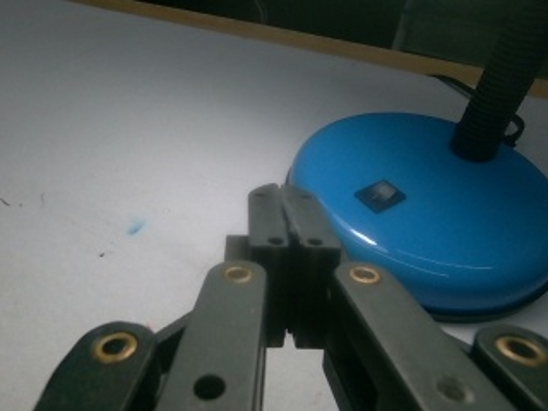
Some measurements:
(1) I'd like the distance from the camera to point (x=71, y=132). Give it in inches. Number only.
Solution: 10.0
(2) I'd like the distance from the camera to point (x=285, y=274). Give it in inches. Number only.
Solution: 3.2
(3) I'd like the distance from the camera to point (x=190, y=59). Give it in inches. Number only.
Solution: 13.9
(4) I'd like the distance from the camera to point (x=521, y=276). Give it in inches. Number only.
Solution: 6.4
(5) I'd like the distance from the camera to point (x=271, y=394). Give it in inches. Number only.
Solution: 5.5
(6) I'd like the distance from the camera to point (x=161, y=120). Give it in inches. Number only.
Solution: 10.7
